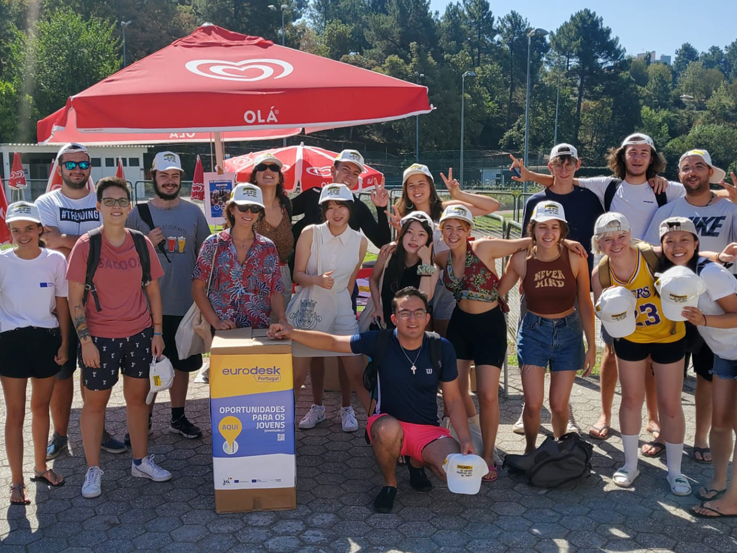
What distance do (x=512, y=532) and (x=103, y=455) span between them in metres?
2.96

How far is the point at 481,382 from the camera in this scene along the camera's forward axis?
15.3 feet

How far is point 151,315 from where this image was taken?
4483 mm

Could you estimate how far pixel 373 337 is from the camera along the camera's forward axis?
441 centimetres

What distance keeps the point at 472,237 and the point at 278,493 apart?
7.51 feet

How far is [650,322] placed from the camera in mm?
4425

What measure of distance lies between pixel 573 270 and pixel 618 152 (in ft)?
4.15

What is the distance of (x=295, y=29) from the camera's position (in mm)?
73791

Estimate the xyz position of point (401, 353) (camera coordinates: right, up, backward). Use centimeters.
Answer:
(20, -48, -442)

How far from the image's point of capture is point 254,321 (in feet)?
15.5

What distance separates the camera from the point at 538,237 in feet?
15.2

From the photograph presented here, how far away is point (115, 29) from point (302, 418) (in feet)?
204

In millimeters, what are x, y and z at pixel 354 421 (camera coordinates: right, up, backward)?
(-114, -1161, -5663)

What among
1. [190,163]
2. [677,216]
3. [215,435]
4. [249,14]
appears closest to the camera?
[215,435]

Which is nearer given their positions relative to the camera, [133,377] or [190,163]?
[133,377]

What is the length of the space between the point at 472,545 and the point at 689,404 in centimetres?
321

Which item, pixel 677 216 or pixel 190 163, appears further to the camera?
pixel 190 163

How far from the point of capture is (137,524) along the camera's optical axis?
4093 millimetres

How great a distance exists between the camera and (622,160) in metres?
5.37

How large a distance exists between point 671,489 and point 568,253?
1.63 meters

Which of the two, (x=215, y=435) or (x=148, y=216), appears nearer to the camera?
(x=215, y=435)

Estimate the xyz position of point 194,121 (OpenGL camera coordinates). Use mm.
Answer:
(-1158, 1029, -4683)

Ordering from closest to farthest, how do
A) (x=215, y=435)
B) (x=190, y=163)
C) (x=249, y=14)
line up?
(x=215, y=435)
(x=190, y=163)
(x=249, y=14)
